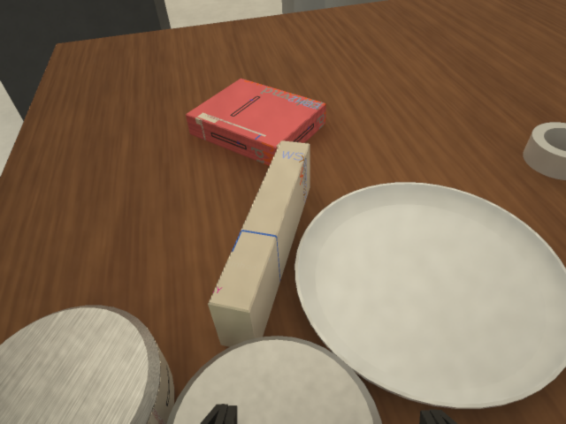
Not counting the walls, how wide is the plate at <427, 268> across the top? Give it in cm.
14.7
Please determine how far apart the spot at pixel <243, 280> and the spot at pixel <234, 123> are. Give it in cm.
17.4
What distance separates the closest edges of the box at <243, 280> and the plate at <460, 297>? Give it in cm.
0.7
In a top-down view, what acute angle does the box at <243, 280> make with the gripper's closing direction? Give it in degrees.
77
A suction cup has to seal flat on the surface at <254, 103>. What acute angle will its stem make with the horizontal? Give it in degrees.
90
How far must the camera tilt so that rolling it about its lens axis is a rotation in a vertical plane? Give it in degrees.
45
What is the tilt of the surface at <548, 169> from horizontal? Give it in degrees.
90
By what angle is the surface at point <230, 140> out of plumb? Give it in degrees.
0
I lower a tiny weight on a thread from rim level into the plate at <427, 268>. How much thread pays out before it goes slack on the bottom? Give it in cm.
1.0
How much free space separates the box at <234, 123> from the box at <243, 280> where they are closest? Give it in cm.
2.0
